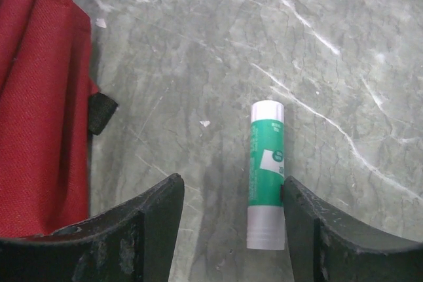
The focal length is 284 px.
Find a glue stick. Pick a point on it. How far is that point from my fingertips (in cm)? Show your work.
Where the fingertips would meet: at (232, 181), depth ≈ 14.9 cm
Glue stick: at (266, 173), depth ≈ 14.8 cm
Forward = object depth − fingertip depth = 14.8 − 14.9 = -0.1 cm
Right of the fingertips ≈ 1.8 cm
Down from the fingertips ≈ -0.4 cm
Distance = √(forward² + right² + down²) = √((-0.1)² + 1.8² + (-0.4)²) = 1.8 cm
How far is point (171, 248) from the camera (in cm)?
12.6
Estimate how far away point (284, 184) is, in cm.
14.3
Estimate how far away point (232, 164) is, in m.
0.172
